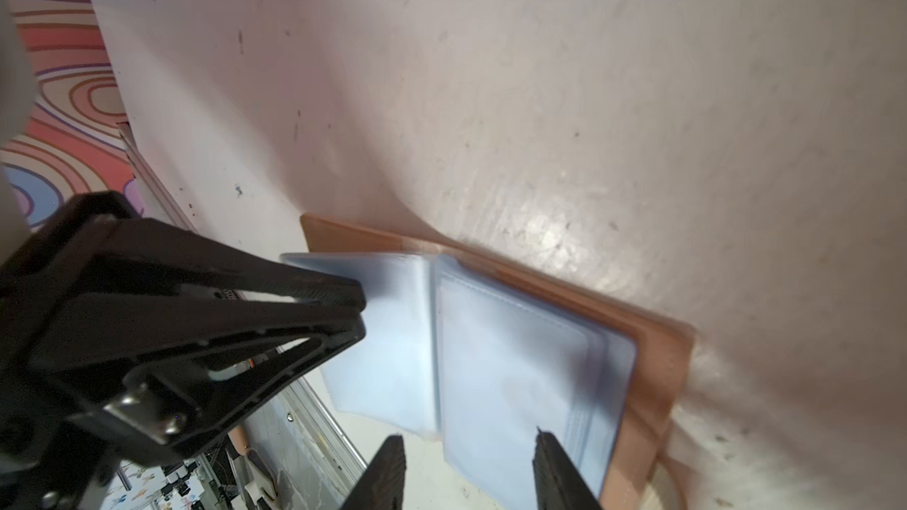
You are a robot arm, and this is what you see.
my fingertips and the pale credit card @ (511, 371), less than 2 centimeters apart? No
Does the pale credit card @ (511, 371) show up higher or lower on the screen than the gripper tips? Higher
